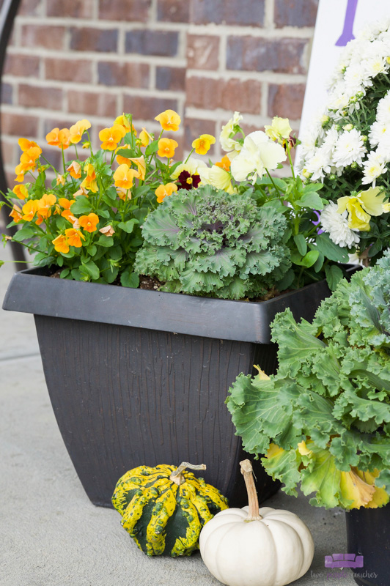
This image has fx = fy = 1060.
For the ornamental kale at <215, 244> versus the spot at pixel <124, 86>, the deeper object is the spot at pixel <124, 86>.
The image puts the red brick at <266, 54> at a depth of 220 cm.
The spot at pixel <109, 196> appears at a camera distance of 155 cm.
